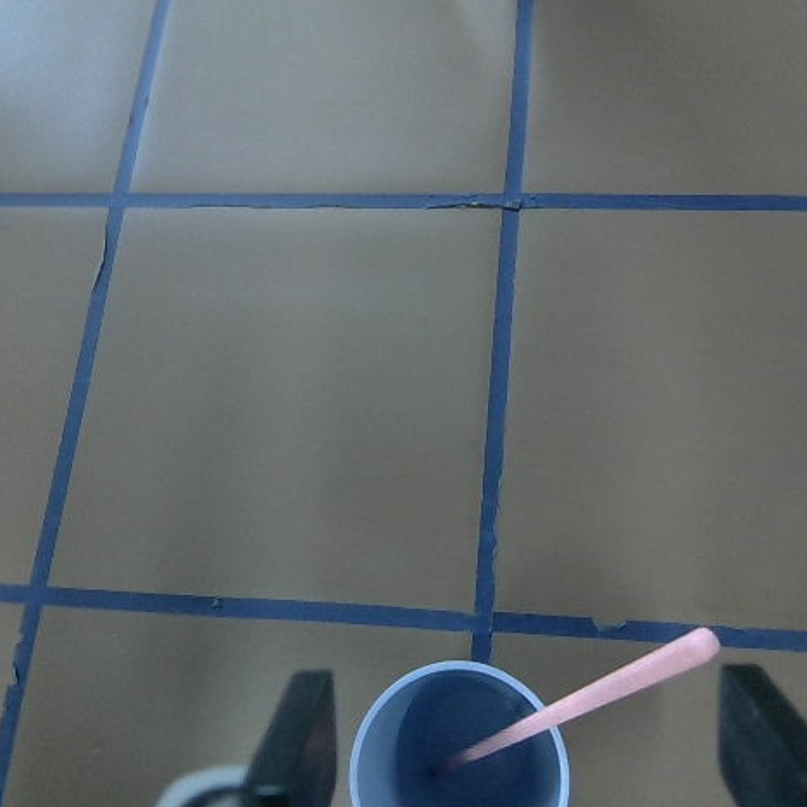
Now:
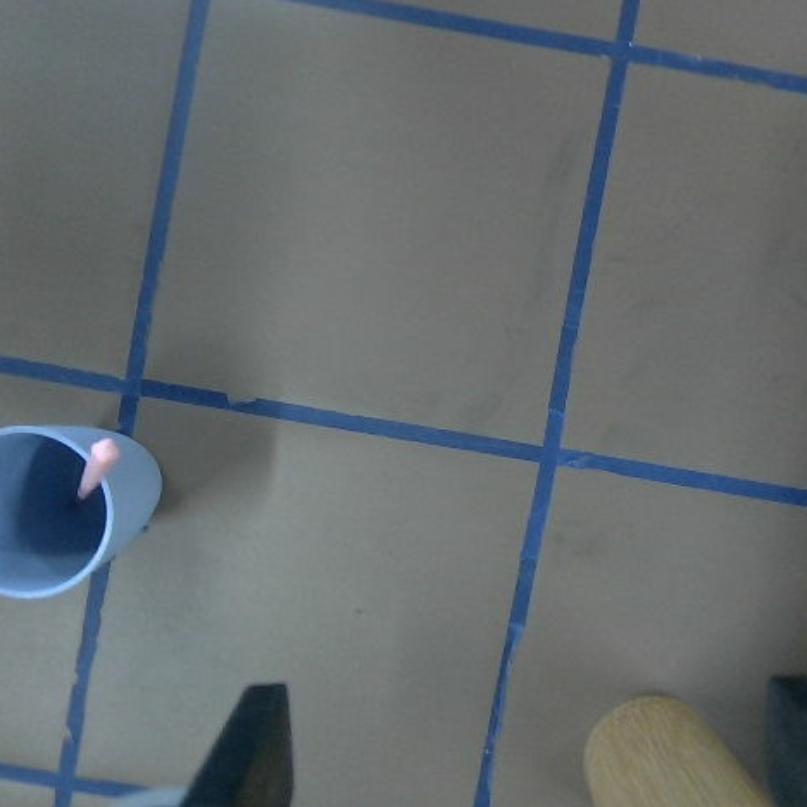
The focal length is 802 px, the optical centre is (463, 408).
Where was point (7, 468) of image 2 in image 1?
[390, 727]
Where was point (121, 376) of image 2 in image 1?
[470, 612]
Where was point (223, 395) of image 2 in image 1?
[588, 621]
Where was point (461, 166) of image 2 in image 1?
out of view
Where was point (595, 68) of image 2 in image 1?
out of view
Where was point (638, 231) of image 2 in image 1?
out of view
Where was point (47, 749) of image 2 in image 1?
out of view
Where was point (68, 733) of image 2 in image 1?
out of view
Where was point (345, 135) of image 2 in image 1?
[677, 324]
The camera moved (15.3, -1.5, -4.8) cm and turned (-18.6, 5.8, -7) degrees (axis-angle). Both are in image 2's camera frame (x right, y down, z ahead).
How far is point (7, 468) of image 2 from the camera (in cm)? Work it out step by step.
In image 1: (390, 727)
Lens distortion: small
Without the rotation = (390, 727) rotated by (18.6, -5.8, 7) degrees = (293, 439)
Shift in x = 293 - 7 = 286 px
Pixels from centre = 293 - 463 = -170 px
Depth = (focal length * move right - pixels from centre * move ahead) / shift = (802 * 15.3 - (-170) * (-4.8)) / 286 = (12270.6 - 816) / 286 = 11454.6 / 286 = 40.1 cm
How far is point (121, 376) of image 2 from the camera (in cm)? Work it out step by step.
In image 1: (470, 612)
Lens distortion: small
Without the rotation = (470, 612) rotated by (18.6, -5.8, 7) degrees = (380, 342)
Shift in x = 380 - 121 = 259 px
Pixels from centre = 380 - 463 = -83 px
Depth = (focal length * move right - pixels from centre * move ahead) / shift = (802 * 15.3 - (-83) * (-4.8)) / 259 = (12270.6 - 398.4) / 259 = 11872.2 / 259 = 45.8 cm
